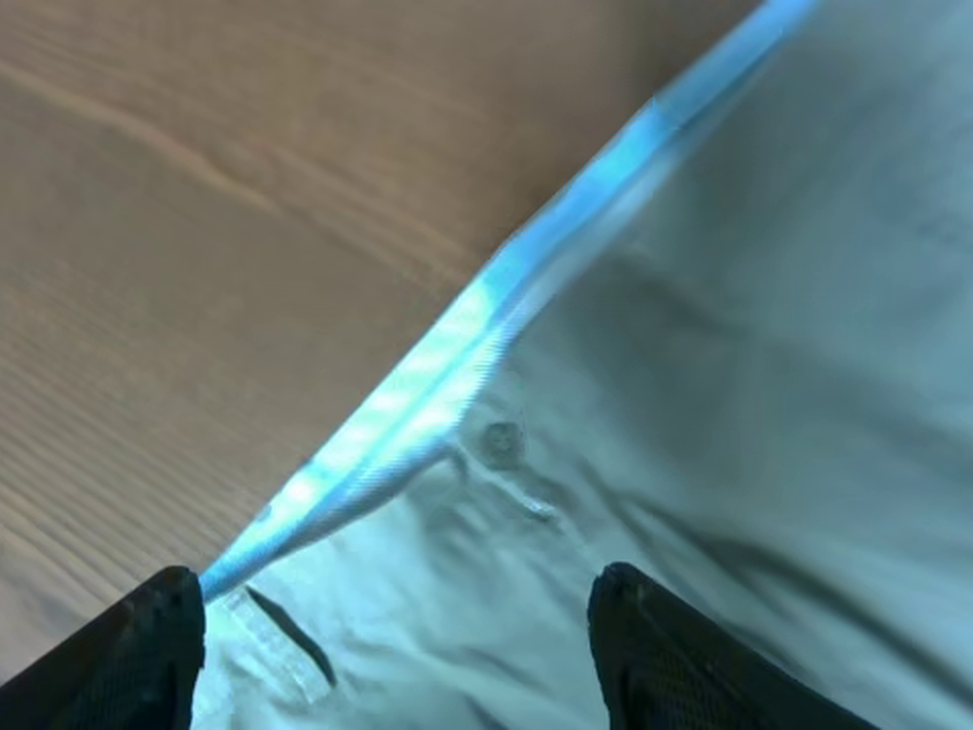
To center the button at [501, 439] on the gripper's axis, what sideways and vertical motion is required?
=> right 4.1cm; down 6.8cm
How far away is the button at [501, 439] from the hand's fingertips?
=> ~17.0cm
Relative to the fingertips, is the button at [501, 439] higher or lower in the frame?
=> higher
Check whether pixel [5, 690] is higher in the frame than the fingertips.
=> no
